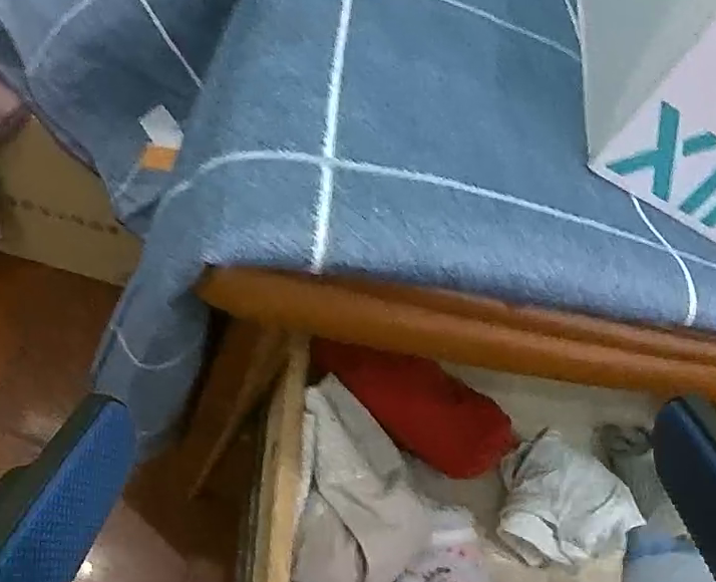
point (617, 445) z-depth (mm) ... 423
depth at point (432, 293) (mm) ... 173
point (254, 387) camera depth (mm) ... 304
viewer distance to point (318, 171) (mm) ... 168
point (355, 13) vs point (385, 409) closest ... point (355, 13)
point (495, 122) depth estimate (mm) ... 214
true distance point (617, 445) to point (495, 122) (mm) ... 308
